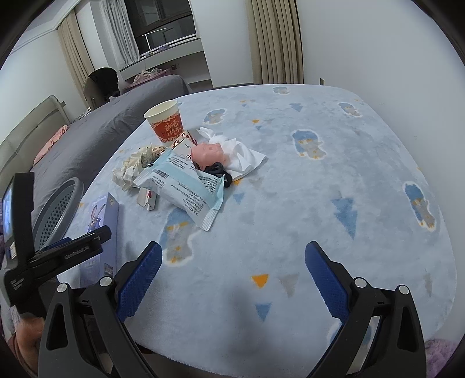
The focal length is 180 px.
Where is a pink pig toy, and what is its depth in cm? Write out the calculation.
Pixel: (205, 154)
Edges: (191, 159), (223, 151)
Apparent span = sqrt((223 - 191)^2 + (159 - 151)^2) = 33 px
True span ≈ 4.4 cm
Depth = focal length * true span / apparent span = 180 * 4.4 / 33 = 24.0 cm
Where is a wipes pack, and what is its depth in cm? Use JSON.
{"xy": [173, 177], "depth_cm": 20.4}
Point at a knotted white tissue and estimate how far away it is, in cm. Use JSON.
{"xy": [243, 159], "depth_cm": 24.3}
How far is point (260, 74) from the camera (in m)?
1.538
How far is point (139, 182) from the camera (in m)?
0.204
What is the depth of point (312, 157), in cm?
24.6
